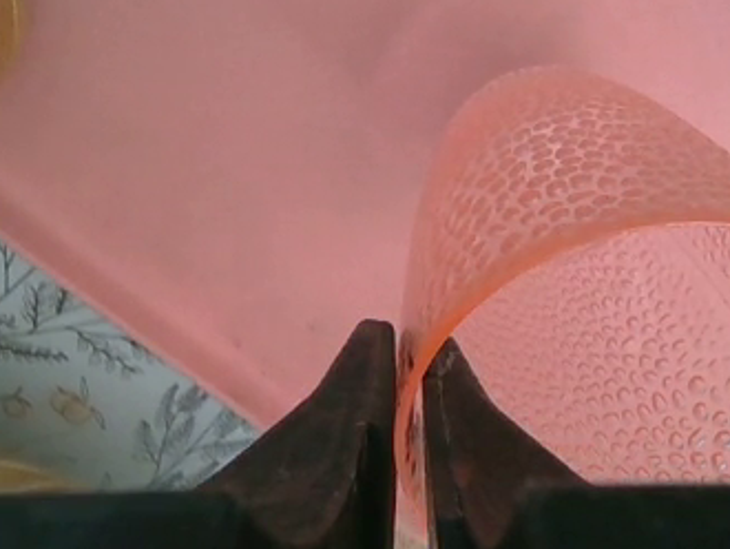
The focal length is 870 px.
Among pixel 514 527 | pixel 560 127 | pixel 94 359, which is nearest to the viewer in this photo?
pixel 514 527

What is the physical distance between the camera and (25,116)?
24.2 centimetres

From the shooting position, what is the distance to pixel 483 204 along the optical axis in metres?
0.145

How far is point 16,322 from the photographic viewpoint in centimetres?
27.4

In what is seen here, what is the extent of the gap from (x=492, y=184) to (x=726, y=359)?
0.197 ft

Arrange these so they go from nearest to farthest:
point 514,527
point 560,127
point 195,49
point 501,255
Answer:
point 514,527, point 501,255, point 560,127, point 195,49

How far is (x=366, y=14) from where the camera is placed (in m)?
0.225

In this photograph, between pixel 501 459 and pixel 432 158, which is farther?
pixel 432 158

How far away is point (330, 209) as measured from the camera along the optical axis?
0.249m

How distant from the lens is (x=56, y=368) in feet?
0.920

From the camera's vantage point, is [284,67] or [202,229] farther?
[202,229]

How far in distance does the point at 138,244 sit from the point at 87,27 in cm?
6.3

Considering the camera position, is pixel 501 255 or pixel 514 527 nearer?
pixel 514 527

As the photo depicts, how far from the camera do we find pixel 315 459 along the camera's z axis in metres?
0.088

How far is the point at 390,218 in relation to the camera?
0.249 meters

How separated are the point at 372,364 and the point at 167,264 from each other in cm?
15.0

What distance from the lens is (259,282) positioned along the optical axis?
10.21 inches

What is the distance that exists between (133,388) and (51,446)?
3.8 centimetres

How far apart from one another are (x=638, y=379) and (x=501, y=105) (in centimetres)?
6.7

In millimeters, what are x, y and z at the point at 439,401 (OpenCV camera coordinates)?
(9, 15, 107)

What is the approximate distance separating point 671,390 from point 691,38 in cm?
10.3

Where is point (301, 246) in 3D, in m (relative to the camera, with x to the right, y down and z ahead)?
(-0.018, -0.008, 0.254)

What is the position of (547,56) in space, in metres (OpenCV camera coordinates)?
(0.049, -0.058, 0.227)
